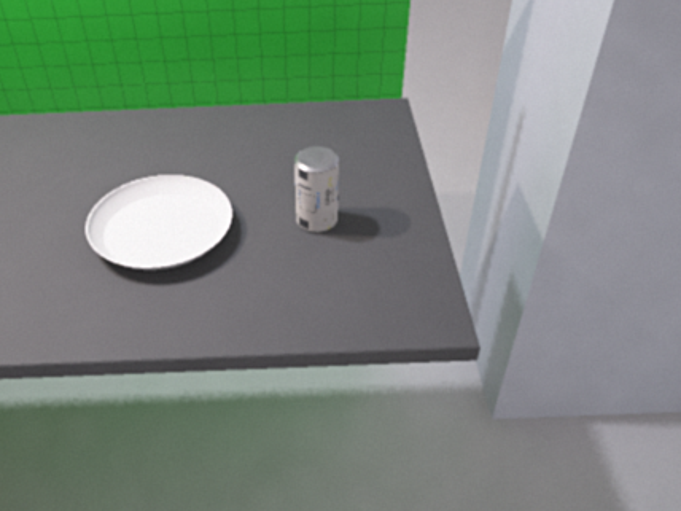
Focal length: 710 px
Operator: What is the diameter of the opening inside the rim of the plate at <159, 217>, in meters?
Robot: about 0.22 meters
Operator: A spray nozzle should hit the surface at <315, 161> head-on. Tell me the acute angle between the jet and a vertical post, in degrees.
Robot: about 2 deg
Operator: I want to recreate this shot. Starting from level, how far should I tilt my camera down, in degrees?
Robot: about 42 deg
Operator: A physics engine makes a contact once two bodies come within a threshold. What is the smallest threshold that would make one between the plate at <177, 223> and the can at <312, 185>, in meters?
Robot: about 0.10 meters
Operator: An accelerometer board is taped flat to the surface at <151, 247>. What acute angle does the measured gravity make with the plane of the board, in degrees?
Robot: about 90 deg
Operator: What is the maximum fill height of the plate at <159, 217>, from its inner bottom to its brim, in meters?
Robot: about 0.02 meters
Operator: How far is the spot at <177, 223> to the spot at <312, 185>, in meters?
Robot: about 0.24 meters
